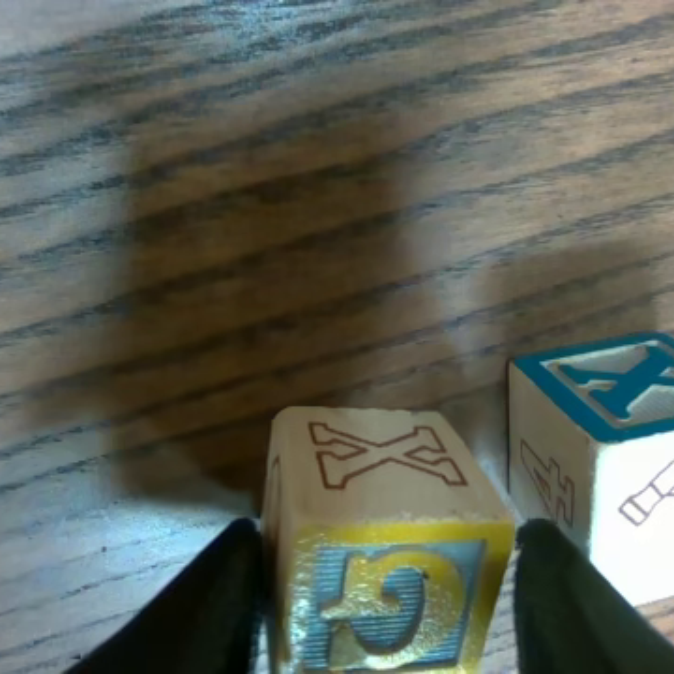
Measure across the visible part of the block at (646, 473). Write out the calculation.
Physical span ≈ 4.3 cm
Edge pixels: (646, 334), (646, 601)
Span in pixels = 601 - 334 = 267 px
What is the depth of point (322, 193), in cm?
8.8
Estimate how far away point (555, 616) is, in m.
0.07
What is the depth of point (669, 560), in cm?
8.9
